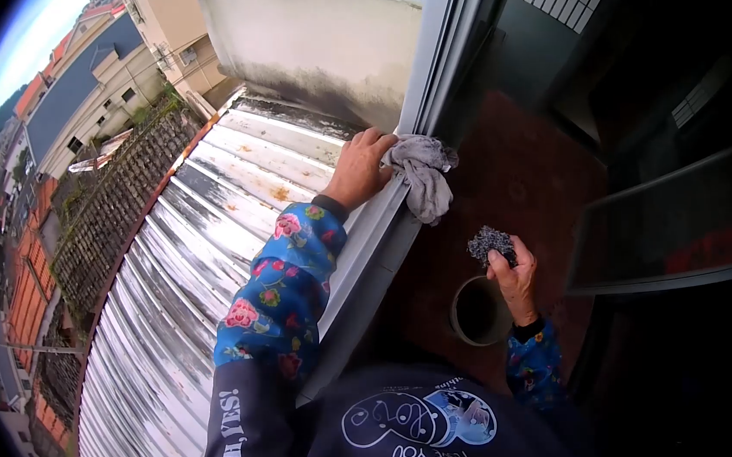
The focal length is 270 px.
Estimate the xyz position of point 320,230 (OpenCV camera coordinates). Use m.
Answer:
(-0.053, 0.002, 0.310)

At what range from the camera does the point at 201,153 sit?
1939 millimetres

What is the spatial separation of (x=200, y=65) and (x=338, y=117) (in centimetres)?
374.8

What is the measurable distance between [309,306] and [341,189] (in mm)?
156

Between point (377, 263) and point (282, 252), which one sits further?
point (377, 263)

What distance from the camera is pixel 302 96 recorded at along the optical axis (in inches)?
68.98

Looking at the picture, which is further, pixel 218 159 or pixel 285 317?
pixel 218 159

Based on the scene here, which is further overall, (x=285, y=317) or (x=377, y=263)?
(x=377, y=263)

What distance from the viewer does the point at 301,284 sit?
0.29 meters

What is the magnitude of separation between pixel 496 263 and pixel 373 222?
23.3 cm

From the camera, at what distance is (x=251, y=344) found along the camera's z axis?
226 millimetres

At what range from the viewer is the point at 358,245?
470 mm

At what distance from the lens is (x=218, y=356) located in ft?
0.70

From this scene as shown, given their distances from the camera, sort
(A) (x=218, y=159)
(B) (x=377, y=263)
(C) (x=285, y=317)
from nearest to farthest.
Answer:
(C) (x=285, y=317)
(B) (x=377, y=263)
(A) (x=218, y=159)

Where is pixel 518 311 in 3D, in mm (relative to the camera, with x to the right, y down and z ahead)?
(222, 120, 329)

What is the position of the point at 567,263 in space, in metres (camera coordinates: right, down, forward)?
(1.265, 0.214, 1.315)

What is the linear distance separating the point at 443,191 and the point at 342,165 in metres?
0.19

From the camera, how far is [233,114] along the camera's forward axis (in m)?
2.07

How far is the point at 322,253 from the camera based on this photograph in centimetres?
31.1

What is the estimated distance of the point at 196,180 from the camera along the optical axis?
184.7 centimetres

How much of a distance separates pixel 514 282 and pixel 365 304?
0.25 meters

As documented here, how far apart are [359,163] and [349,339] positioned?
295 mm

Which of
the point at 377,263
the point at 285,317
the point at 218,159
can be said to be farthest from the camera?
the point at 218,159
